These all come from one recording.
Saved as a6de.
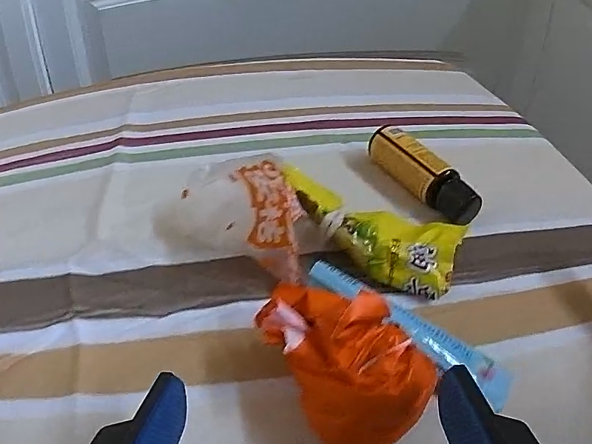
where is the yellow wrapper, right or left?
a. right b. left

a

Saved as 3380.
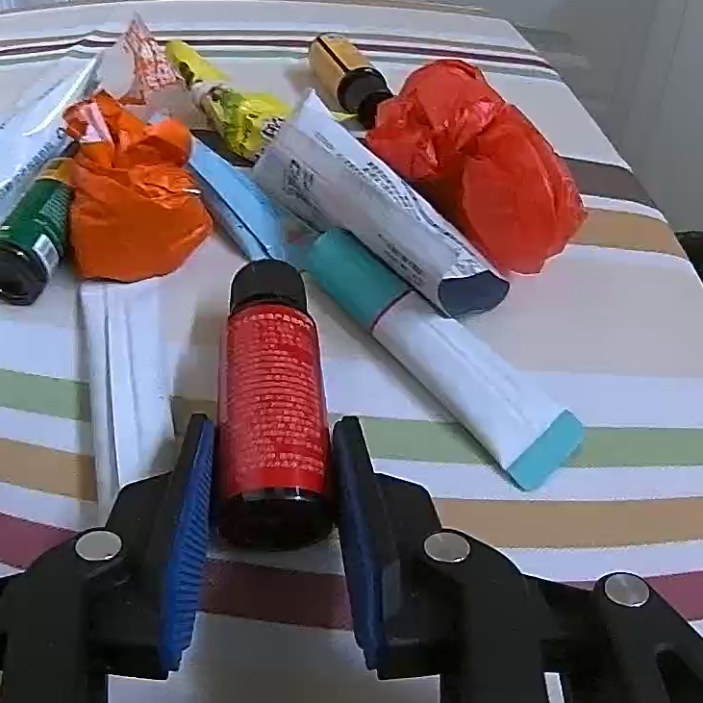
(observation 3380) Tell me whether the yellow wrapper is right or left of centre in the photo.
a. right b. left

b

